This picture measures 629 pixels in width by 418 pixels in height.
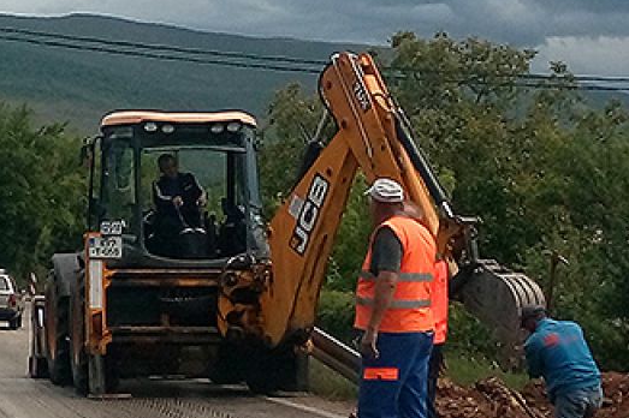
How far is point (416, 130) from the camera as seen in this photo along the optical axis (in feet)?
195

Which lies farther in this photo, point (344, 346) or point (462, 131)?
point (462, 131)

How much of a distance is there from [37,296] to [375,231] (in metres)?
15.4

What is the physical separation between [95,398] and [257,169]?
3.11 metres

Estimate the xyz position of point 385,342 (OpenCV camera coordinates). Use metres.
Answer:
(0.41, 0.78, 10.90)

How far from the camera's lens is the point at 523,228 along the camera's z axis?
48833 mm

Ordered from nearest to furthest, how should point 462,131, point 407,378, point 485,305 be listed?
1. point 407,378
2. point 485,305
3. point 462,131

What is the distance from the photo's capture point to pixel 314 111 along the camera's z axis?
6324cm

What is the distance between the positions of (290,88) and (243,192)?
145ft

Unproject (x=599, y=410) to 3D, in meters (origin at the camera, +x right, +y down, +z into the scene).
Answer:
(2.42, 1.71, 15.91)

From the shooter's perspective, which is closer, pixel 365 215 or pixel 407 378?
pixel 407 378

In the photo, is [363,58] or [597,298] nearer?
[363,58]

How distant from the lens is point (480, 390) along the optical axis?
18.0 metres

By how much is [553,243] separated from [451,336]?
8168 mm

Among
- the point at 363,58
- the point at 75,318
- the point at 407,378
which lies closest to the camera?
the point at 407,378

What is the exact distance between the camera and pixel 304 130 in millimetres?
61376

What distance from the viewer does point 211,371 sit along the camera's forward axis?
67.7ft

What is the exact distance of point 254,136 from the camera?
21.2 metres

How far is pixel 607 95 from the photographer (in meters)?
74.2

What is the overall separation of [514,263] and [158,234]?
26637 mm

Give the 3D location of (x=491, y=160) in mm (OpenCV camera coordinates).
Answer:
(5307, -1464, 56456)

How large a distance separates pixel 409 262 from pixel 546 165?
38386 millimetres

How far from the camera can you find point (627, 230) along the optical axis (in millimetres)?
31721
